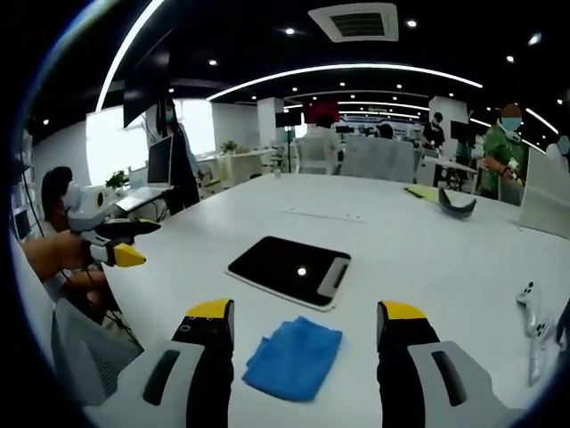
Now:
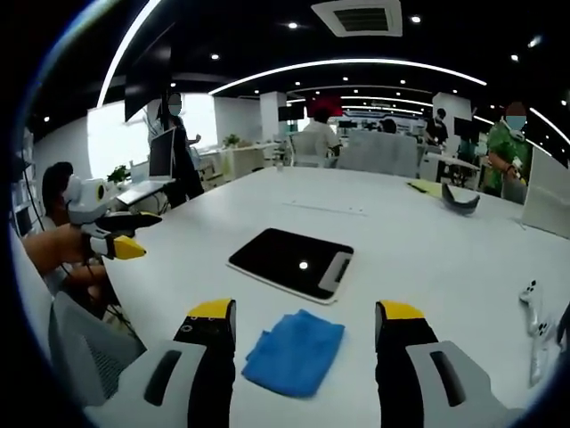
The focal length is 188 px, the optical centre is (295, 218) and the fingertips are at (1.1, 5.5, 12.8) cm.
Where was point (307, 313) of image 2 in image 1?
[306, 320]
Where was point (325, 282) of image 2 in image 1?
[323, 288]
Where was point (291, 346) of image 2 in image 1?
[290, 351]
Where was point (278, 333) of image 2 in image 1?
[277, 340]
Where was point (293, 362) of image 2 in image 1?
[292, 367]
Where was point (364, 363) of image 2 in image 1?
[362, 367]
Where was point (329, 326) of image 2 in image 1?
[327, 332]
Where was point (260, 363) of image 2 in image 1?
[260, 368]
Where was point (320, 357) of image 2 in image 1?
[318, 362]
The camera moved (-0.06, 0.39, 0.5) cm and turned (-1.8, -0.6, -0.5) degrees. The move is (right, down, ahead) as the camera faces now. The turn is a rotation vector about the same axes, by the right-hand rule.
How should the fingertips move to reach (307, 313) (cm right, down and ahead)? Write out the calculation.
In image 1: (306, 320)
Lens distortion: too large to triangulate
Estimated depth ~ 25.2 cm
Right of the camera ~ 1.7 cm
Down from the camera ~ 13.9 cm
Offset = (right, down, depth) - fingertips = (1.7, 13.9, 25.2) - (1.1, 5.5, 12.8) = (0.6, 8.4, 12.4) cm
Between the fingers? no
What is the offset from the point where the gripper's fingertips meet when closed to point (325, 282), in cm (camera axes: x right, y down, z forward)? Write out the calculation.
In image 1: (323, 288)
Lens distortion: small
With the camera's turn undone = (323, 288) rotated by (1.8, 0.6, 0.5) degrees = (324, 282)
Disparity in x = 324 - 325 = -1 px, too small to triangulate
Estimated depth ~ 30.9 cm
Right of the camera ~ 5.1 cm
Down from the camera ~ 11.0 cm
Offset = (right, down, depth) - fingertips = (5.1, 11.0, 30.9) - (1.1, 5.5, 12.8) = (4.0, 5.5, 18.1) cm
Between the fingers? no
